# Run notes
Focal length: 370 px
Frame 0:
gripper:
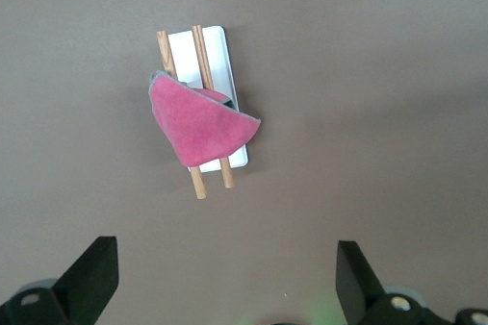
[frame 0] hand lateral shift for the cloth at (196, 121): left 6.3 centimeters
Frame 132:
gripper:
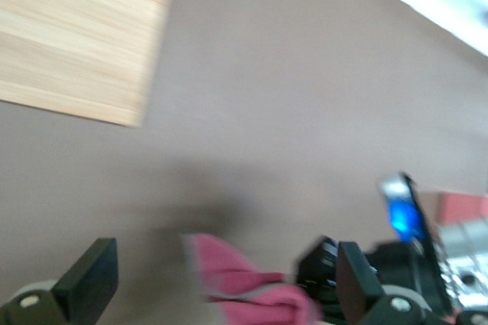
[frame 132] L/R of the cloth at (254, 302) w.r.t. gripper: right
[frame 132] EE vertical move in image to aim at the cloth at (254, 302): down
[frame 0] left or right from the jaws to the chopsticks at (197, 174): left
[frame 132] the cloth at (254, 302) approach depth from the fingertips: 15.4 centimeters
